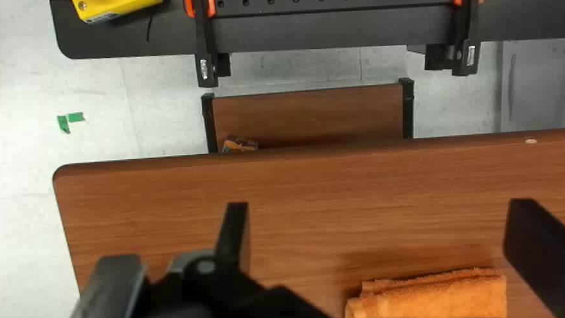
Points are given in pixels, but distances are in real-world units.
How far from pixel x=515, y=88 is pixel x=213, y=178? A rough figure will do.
0.85 m
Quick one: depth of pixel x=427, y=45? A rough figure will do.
0.52 m
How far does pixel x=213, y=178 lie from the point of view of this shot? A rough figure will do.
0.50 m
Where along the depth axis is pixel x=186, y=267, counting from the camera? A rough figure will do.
0.11 m
